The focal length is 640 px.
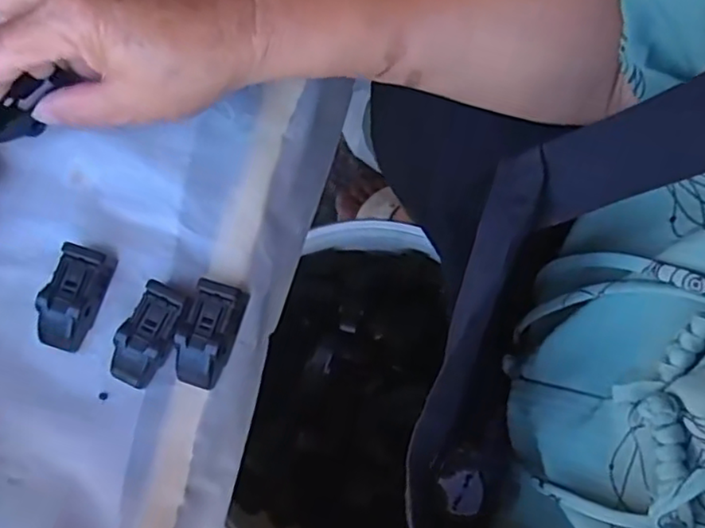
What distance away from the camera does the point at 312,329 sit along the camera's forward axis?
0.537m

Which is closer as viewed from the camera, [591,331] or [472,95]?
[591,331]

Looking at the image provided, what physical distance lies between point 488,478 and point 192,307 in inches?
6.45

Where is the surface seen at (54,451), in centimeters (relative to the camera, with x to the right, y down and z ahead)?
(-14.1, 8.9, 30.2)

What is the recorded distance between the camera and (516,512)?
0.271 metres

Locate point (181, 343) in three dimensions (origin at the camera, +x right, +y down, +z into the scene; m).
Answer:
(-0.080, 0.037, 0.300)

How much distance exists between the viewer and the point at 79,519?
11.60 inches

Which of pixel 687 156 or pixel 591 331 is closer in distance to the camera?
pixel 687 156

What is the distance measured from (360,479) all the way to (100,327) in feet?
0.883

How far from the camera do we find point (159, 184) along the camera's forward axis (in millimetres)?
325

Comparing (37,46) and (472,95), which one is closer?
(37,46)

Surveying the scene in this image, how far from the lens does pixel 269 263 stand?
0.326m

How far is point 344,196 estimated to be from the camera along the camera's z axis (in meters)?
0.822

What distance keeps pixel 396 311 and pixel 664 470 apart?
0.353 meters

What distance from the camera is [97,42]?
26.9 cm

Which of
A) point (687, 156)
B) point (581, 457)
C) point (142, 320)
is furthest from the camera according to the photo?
point (142, 320)

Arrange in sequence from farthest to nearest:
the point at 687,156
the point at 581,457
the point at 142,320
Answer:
the point at 142,320, the point at 581,457, the point at 687,156

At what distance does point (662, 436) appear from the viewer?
0.205 metres

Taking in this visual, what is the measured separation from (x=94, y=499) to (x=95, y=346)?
0.234 feet

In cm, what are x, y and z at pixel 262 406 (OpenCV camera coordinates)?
(-7.3, 11.5, 51.3)

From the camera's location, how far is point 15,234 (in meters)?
0.323

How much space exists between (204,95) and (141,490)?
7.28 inches

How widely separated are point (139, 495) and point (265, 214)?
14.7cm
